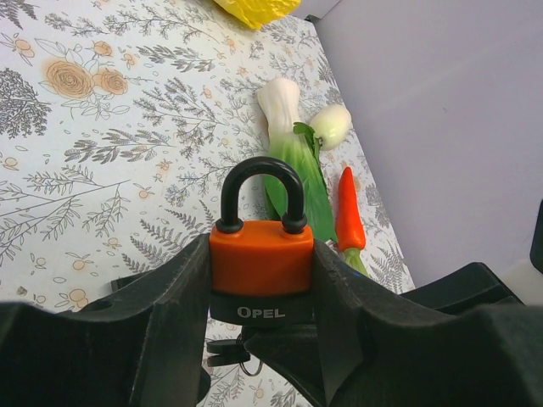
In this image, the depth of the orange-bodied padlock at x=260, y=258 is roughly 12.8 cm.
The physical width of the orange-bodied padlock at x=260, y=258 comes out to 4.0 cm.
Based on the photo, the length of the orange-bodied padlock at x=260, y=258 is estimated at 7.0 cm.
The estimated depth of the black steel shackle at x=257, y=165 from the camera is 12.5 cm.
